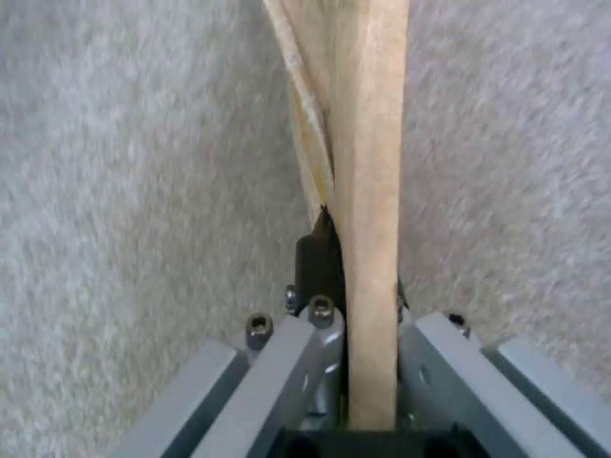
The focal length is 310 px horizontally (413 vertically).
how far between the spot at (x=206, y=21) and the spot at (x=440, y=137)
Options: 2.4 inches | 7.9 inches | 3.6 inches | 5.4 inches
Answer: 5.4 inches
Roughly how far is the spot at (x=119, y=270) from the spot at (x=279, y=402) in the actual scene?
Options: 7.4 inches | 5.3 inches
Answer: 5.3 inches
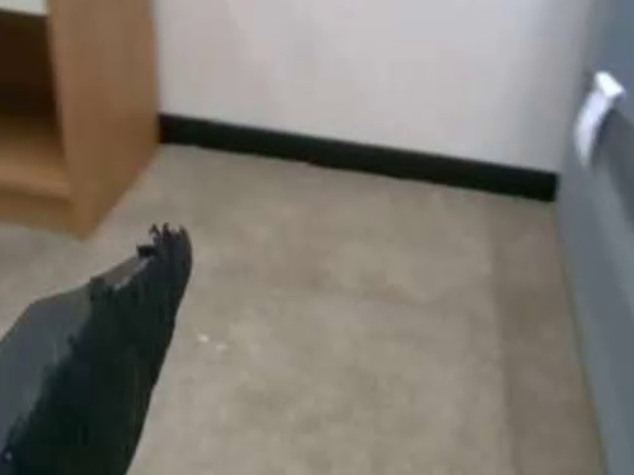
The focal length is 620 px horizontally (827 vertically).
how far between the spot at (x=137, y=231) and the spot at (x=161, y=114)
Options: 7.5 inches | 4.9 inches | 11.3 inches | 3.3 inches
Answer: 11.3 inches
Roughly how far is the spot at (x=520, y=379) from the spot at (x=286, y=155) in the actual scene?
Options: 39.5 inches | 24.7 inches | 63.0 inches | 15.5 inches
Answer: 24.7 inches
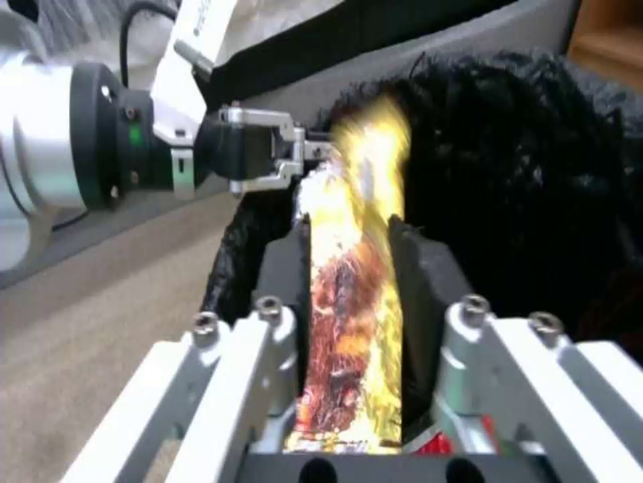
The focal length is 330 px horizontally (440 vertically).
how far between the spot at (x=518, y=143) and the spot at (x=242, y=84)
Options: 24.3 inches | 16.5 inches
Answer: 24.3 inches
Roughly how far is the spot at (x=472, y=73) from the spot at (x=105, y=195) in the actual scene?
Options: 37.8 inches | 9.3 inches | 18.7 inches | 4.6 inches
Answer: 9.3 inches
